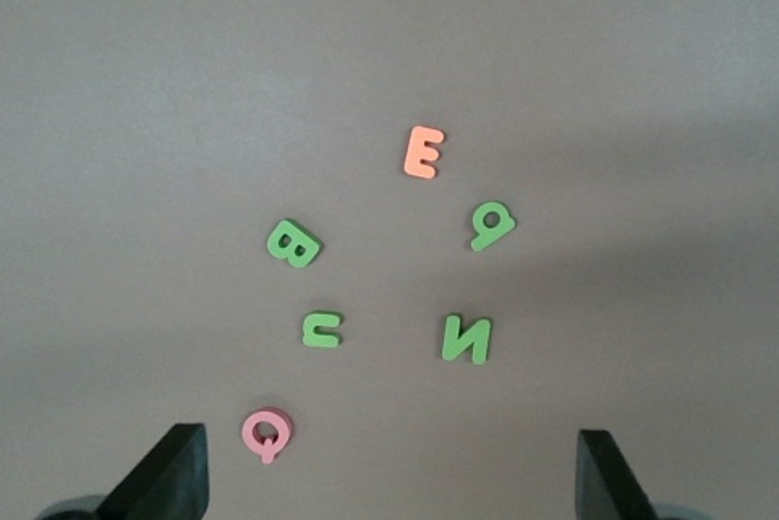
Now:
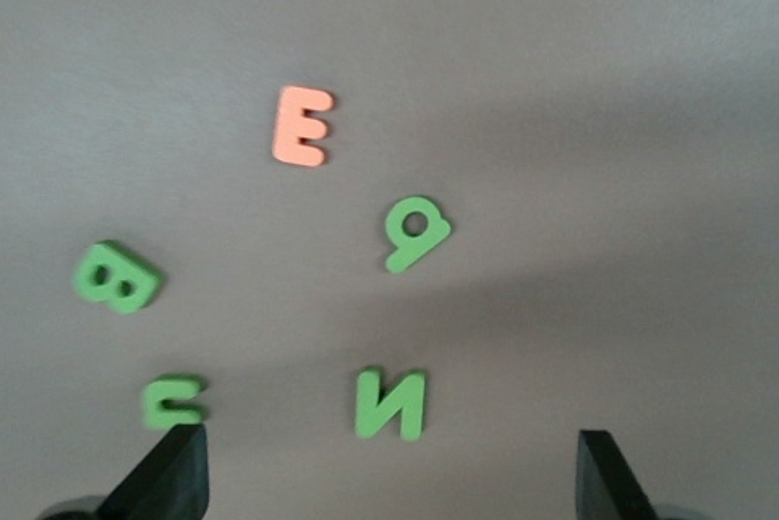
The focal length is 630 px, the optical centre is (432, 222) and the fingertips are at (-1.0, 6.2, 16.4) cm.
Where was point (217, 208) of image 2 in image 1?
[363, 201]
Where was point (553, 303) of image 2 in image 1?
[580, 279]
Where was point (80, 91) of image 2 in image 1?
[280, 121]
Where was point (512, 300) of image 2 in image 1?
[552, 275]
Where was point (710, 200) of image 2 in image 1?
[689, 215]
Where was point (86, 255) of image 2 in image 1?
[275, 227]
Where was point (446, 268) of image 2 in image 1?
[509, 250]
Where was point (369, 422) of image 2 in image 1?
[451, 350]
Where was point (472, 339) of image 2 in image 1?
[523, 299]
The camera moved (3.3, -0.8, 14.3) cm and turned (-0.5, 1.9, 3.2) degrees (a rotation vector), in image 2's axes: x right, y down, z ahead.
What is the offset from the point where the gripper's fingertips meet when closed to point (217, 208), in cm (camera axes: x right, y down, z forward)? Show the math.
Match in image 1: (363, 201)
Lens distortion: small
With the camera's turn undone = (363, 201) rotated by (0.5, -1.9, -3.2) degrees = (341, 200)
Disparity in x = 341 - 217 = 124 px
Pixels from centre = 341 - 432 = -91 px
Depth = (focal length × move right - pixels from centre × move ahead) / disparity = (630 × 3.3 - (-91) × 14.3) / 124 = (2079 - (-1301.3)) / 124 = 3380.3 / 124 = 27.3 cm
Right of the camera = (x - centre x) × depth / focal length = (217 - 432) × 27.3 / 630 = -9.3 cm
Down from the camera = (y - centre y) × depth / focal length = (208 - 222) × 27.3 / 630 = -0.6 cm
From the fingertips = (right, down, depth) - fingertips = (-9.3, -0.6, 27.3) - (-1.0, 6.2, 16.4) = (-8.3, -6.8, 10.9) cm
If I closed now, would that point be between the fingertips? no
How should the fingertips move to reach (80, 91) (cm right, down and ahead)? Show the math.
Match in image 1: (280, 121)
Lens distortion: small
With the camera's turn undone = (280, 121) rotated by (0.5, -1.9, -3.2) degrees = (252, 124)
Disparity in x = 252 - 80 = 172 px
Pixels from centre = 252 - 432 = -180 px
Depth = (focal length × move right - pixels from centre × move ahead) / disparity = (630 × 3.3 - (-180) × 14.3) / 172 = (2079 - (-2574)) / 172 = 4653 / 172 = 27.1 cm
Right of the camera ≈ -15.4 cm
Down from the camera ≈ -5.7 cm
From the fingertips = (right, down, depth) - fingertips = (-15.4, -5.7, 27.1) - (-1.0, 6.2, 16.4) = (-14.4, -11.9, 10.7) cm
If I closed now, would that point be between the fingertips? no
